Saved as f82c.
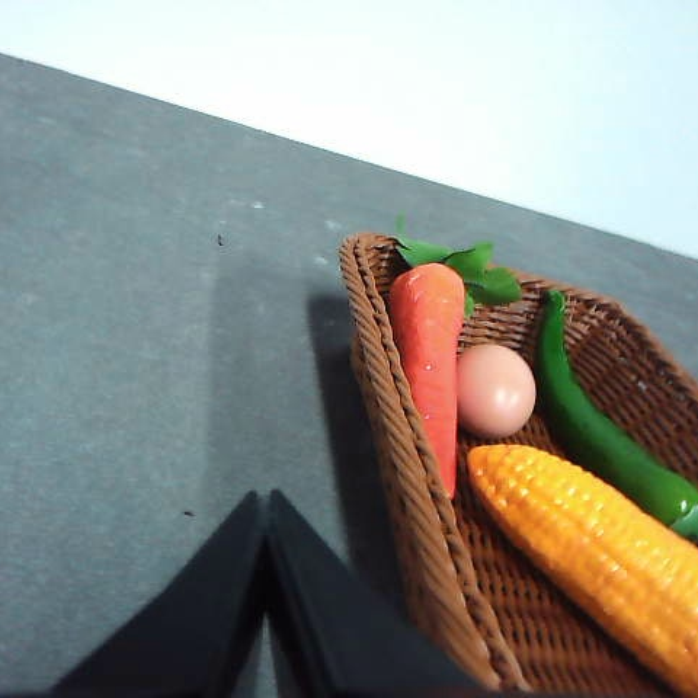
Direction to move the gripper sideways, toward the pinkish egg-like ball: right.
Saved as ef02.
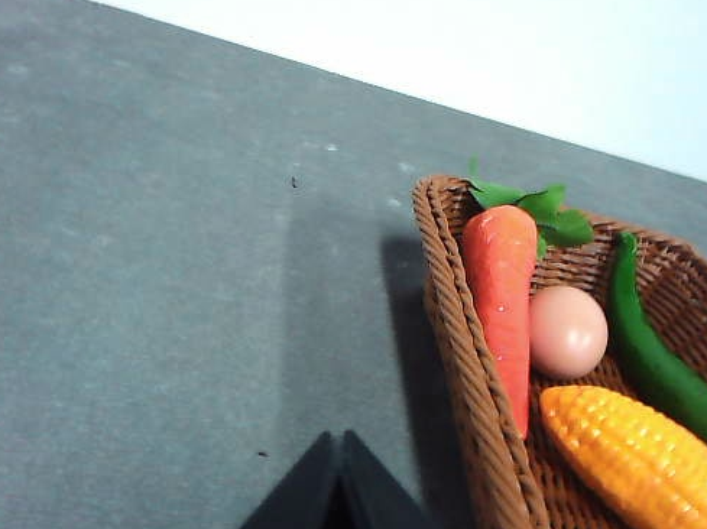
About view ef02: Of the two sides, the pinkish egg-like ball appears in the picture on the right.
